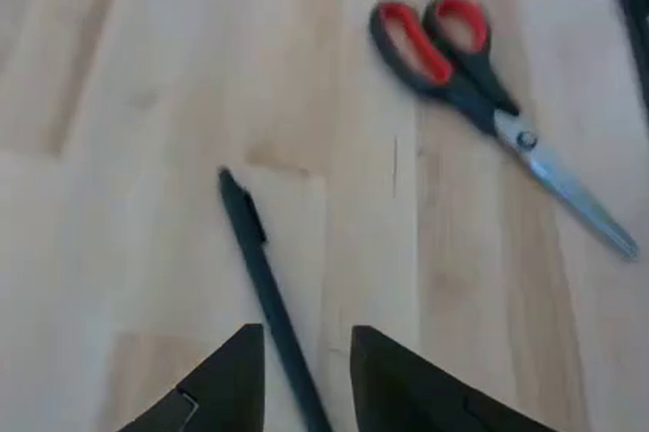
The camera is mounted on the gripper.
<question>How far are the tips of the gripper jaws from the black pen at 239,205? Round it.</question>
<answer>About 0.14 m.</answer>
